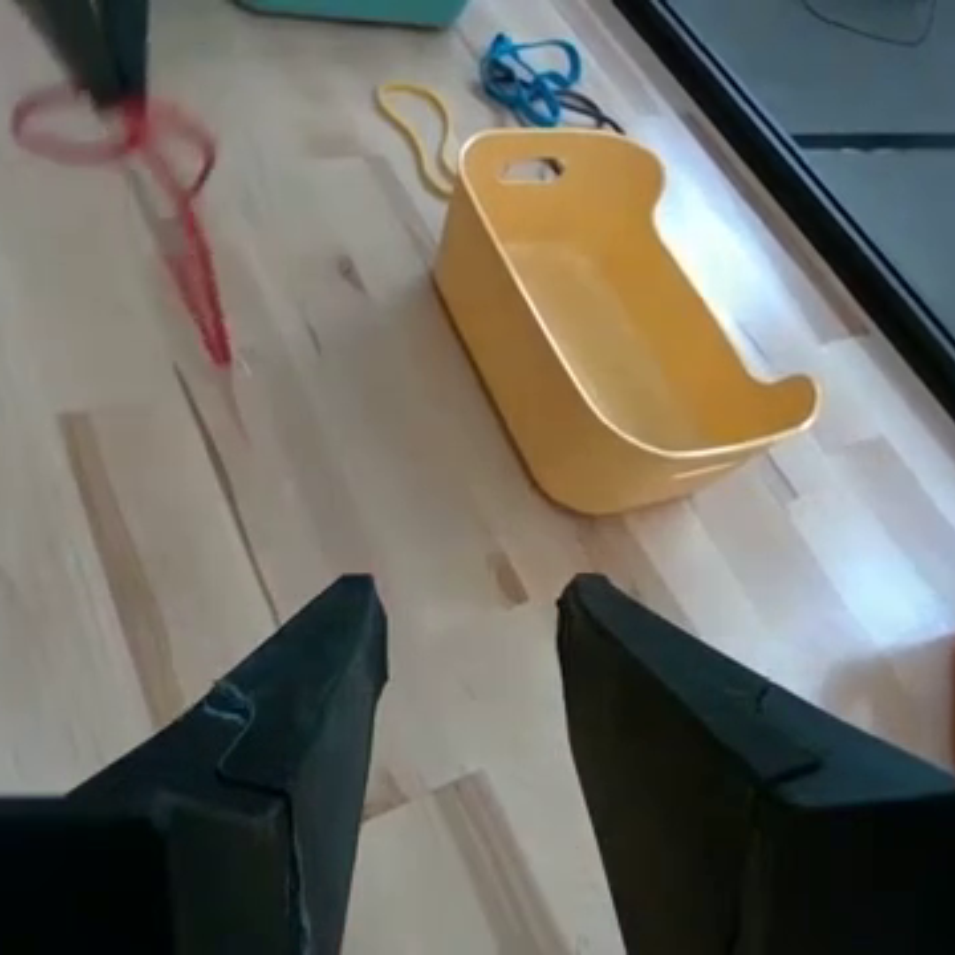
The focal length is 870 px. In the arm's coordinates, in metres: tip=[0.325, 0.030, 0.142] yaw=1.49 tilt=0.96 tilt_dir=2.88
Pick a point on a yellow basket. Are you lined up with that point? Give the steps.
Yellow basket: at (622, 346)
Where the gripper would land if lowered vertically: (298, 838)
Offset right in the picture ≈ 0.128 m
Offset up in the picture ≈ 0.207 m
Picture right, in the arm's axes = (cos(yaw), sin(yaw)) = (cos(1.49), sin(1.49)) = (0.081, 0.997)
Picture up, in the arm's axes = (-sin(yaw), cos(yaw)) = (-0.997, 0.081)
Move = offset right · picture right + offset up · picture up = 0.128 · (0.081, 0.997) + 0.207 · (-0.997, 0.081) = (-0.196, 0.144) m
Target = tip + move = (0.325, 0.030) + (-0.196, 0.144) = (0.129, 0.174) m
Distance to move = √((-0.196)² + 0.144²) = 0.243 m
Lined up (within 0.02 m)? 0.243 ≥ 0.02, so no
